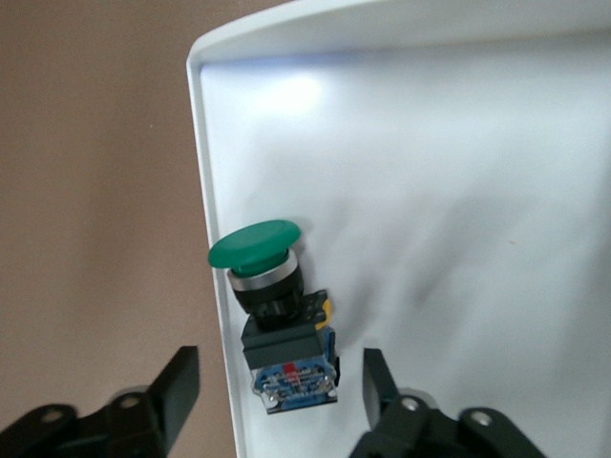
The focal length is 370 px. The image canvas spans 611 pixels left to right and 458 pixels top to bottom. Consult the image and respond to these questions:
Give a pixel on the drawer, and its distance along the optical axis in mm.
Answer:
[430,144], 159 mm

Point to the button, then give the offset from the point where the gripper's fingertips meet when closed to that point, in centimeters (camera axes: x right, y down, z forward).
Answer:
[286,323], offset (0.1, -1.9, -0.1)

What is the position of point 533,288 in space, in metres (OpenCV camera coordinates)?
(0.106, 0.027, 0.173)

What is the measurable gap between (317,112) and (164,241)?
0.509ft

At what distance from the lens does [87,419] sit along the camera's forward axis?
0.365 feet

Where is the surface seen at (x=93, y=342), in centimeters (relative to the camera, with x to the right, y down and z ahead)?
(-16.8, 8.7, 28.6)

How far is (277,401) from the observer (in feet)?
0.584

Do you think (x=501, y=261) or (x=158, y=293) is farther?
(x=158, y=293)

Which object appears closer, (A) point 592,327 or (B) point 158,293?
(A) point 592,327

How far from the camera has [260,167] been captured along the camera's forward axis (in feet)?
0.553

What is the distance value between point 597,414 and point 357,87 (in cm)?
20.3

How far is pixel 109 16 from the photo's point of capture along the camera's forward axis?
8.70 inches

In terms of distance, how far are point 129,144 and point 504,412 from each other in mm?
276

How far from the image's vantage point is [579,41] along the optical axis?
14.3cm

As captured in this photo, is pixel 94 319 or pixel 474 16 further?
pixel 94 319

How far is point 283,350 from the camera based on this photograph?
0.535 feet

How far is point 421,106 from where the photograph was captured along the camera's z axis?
154mm

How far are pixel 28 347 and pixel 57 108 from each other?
192mm

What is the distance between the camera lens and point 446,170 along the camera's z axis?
16.1 cm
